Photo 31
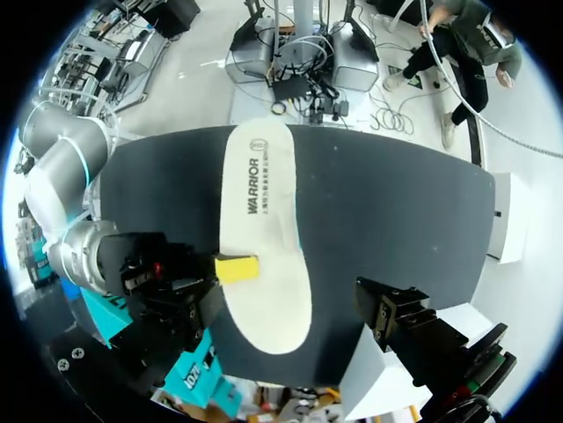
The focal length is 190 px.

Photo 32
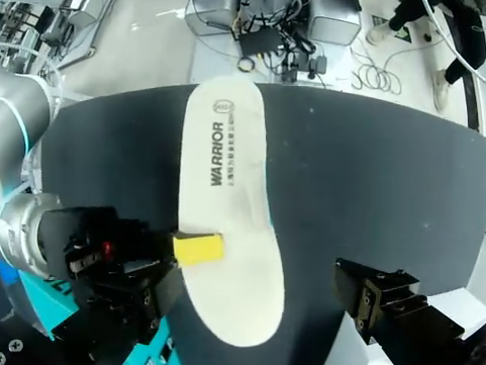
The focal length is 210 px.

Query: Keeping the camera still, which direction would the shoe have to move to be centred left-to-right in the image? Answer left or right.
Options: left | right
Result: left
